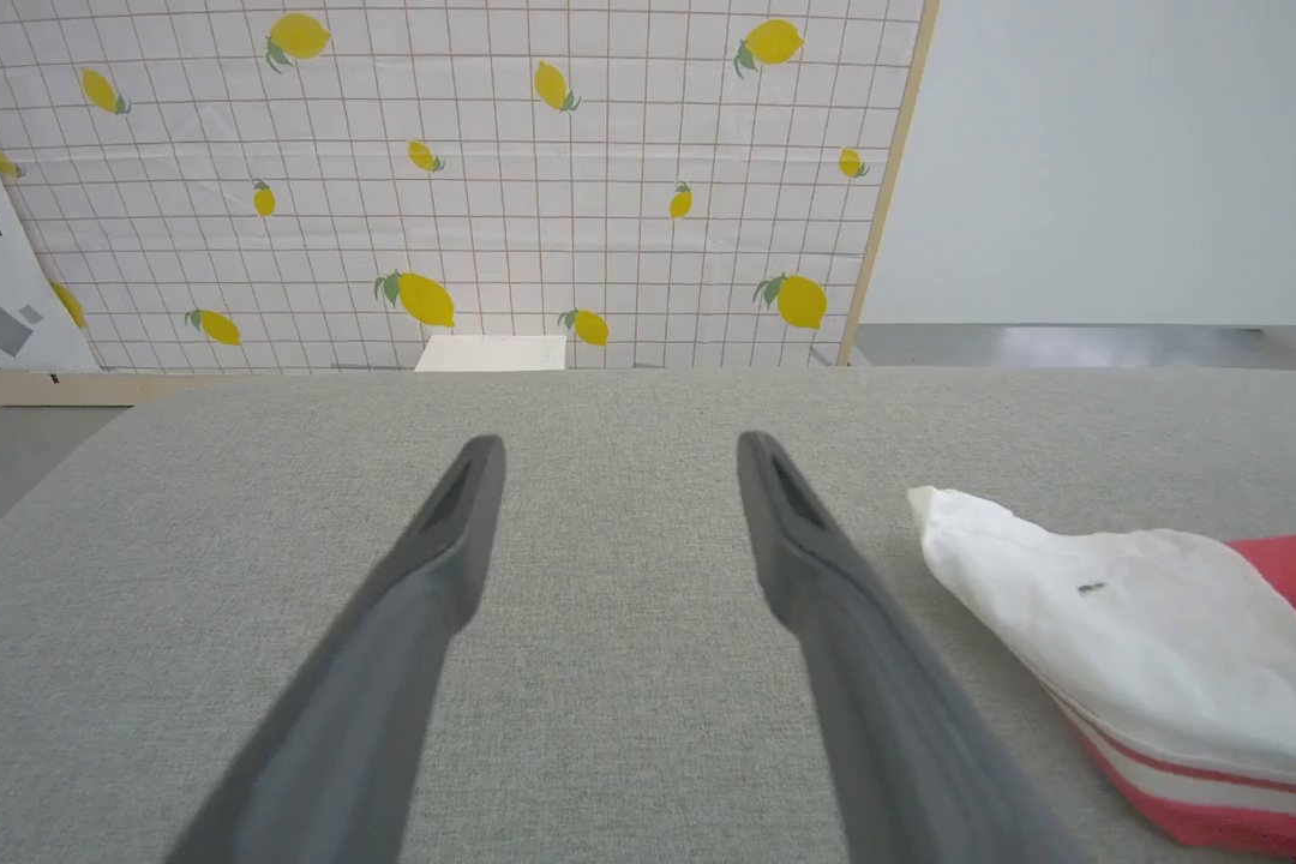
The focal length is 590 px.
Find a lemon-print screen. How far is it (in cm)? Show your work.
Location: (455, 181)
Endpoints: (4, 187), (888, 187)
Span in the image = 888 - 4 = 884 px
Physical span ≈ 127.2 cm
Depth = focal length · physical span / span in the image = 590 · 127.2 / 884 = 84.9 cm
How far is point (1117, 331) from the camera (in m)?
1.180
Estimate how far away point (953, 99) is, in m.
0.932
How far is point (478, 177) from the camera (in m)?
0.814
